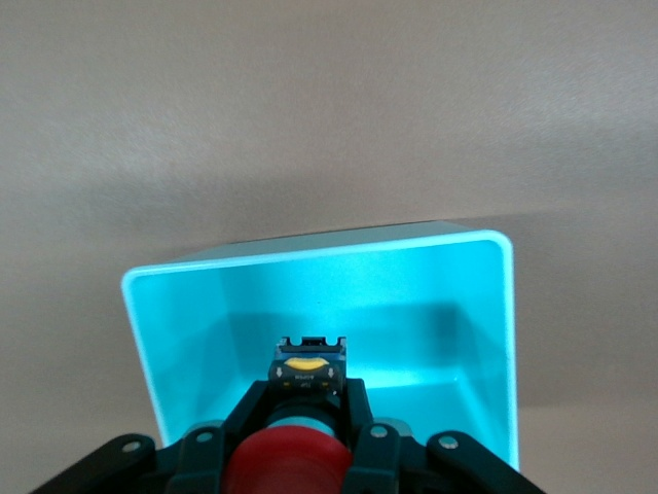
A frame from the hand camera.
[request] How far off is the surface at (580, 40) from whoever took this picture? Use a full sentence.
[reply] From where the picture was taken, the surface at (580, 40) is about 17.9 cm away.
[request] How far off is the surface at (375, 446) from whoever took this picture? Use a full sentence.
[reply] From where the picture was taken, the surface at (375, 446) is about 10.9 cm away.
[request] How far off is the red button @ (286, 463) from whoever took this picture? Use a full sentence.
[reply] From where the picture was taken, the red button @ (286, 463) is about 10.2 cm away.
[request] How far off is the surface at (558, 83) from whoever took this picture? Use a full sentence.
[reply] From where the picture was taken, the surface at (558, 83) is about 18.4 cm away.
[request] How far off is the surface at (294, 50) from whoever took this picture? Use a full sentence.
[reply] From where the picture was taken, the surface at (294, 50) is about 19.2 cm away.
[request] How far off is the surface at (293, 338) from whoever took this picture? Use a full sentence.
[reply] From where the picture was taken, the surface at (293, 338) is about 22.6 cm away.
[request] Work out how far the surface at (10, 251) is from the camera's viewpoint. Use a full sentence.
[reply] The picture puts the surface at (10, 251) at a depth of 23.3 cm.
